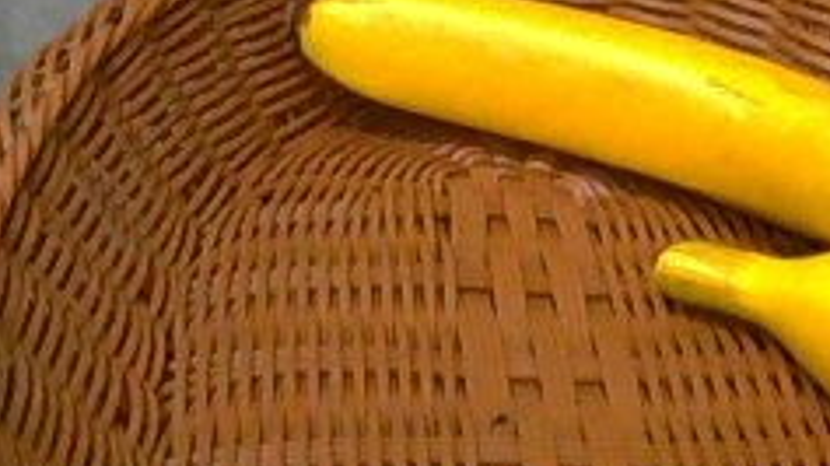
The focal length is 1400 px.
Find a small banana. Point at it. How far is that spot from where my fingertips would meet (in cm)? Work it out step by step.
Where the fingertips would meet: at (387, 428), depth ≈ 10.0 cm
Small banana: at (691, 113), depth ≈ 36.2 cm
Ahead = object depth - fingertip depth = 36.2 - 10.0 = 26.2 cm
Right of the fingertips ≈ 9.9 cm
Down from the fingertips ≈ -2.3 cm
Distance = √(ahead² + right² + down²) = √(26.2² + 9.9² + (-2.3)²) = 28.1 cm
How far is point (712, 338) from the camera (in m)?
0.34
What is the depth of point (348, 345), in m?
0.34
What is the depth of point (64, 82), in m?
0.34
